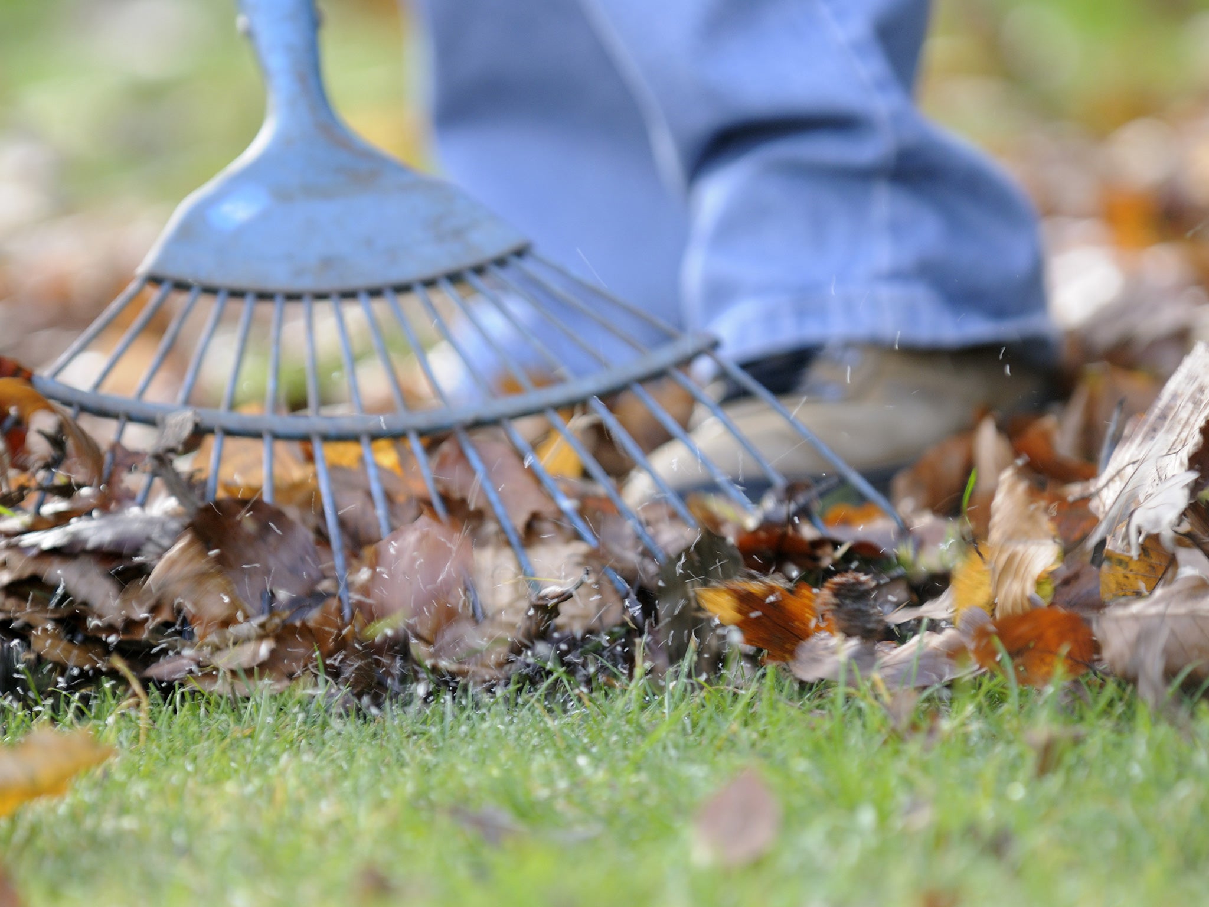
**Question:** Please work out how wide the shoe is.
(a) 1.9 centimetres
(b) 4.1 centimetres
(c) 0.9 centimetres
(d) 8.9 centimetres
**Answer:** d

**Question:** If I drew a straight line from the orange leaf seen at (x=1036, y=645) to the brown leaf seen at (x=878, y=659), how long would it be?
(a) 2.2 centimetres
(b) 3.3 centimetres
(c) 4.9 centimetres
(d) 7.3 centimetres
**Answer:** d

